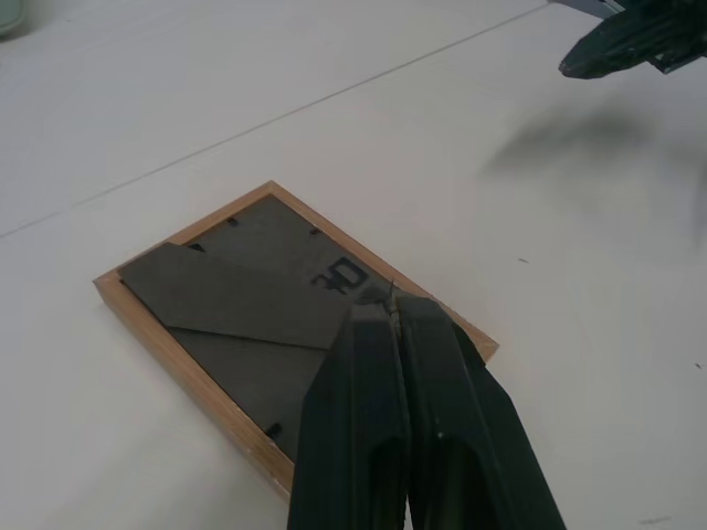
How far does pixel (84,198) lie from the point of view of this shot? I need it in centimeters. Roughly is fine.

Pixel (84,198) appears at a camera distance of 25 cm.

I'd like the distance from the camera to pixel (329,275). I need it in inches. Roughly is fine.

Measured from the camera, pixel (329,275) is 8 in away.

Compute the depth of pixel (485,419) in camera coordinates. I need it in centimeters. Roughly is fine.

The camera sees pixel (485,419) at a depth of 6 cm.

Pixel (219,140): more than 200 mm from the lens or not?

yes

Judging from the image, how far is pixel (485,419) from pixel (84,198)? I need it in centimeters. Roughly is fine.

Pixel (84,198) lies at a distance from pixel (485,419) of about 26 cm.

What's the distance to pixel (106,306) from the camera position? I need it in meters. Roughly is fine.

The camera sees pixel (106,306) at a depth of 0.20 m.

